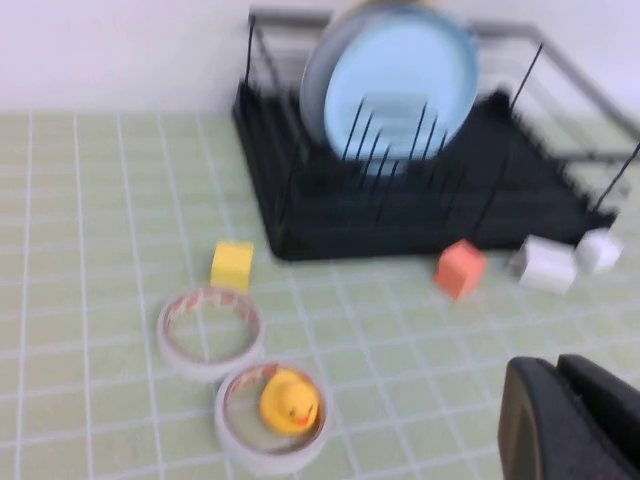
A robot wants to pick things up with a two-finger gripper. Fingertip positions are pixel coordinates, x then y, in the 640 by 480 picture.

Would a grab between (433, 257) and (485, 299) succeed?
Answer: Yes

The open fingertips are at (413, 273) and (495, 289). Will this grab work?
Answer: Yes

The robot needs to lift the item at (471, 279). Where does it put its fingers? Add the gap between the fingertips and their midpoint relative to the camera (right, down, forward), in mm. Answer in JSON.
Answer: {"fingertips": [[433, 259], [481, 300]], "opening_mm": 68, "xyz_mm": [149, 33, 641]}

